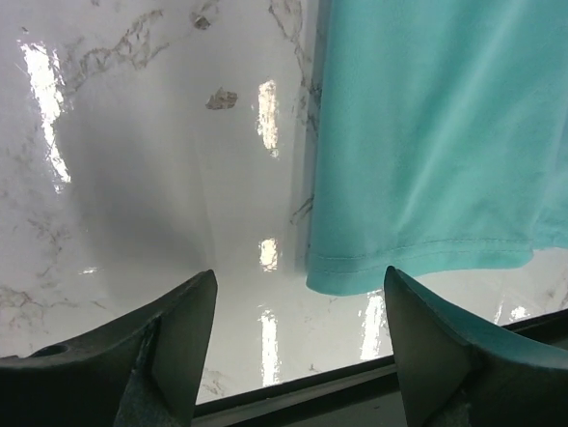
Which half of the photo could be discarded by mistake without losing the part of the soft mint-teal cloth t-shirt seen at <461, 159>, right or left? -> left
Which way should a virtual pan shift the view, right or left, so that the soft mint-teal cloth t-shirt seen at <461, 159> drifts toward the centre? -> right
Measuring x from the photo's centre, increasing to the right, is the marble seen at <154, 125>'s horizontal error negative or positive? -> negative
After giving the photo a quarter turn to the right, is the gripper above or below the marble seen at <154, 125>? -> below
